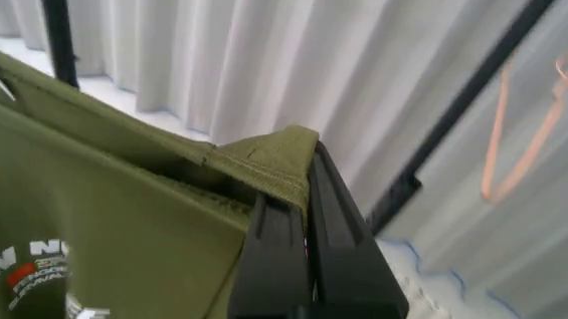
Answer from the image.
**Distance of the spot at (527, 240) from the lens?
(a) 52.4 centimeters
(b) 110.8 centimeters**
b

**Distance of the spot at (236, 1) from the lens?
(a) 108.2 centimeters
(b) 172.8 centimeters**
a

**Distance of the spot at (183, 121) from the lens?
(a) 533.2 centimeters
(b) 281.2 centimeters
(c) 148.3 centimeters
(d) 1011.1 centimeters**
c

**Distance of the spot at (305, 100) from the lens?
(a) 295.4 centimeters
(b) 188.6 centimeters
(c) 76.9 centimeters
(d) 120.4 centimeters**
d

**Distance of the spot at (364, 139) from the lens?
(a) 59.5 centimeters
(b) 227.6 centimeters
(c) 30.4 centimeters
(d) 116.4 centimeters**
d

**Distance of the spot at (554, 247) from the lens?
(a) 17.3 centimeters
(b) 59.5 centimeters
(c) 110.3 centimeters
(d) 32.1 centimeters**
c

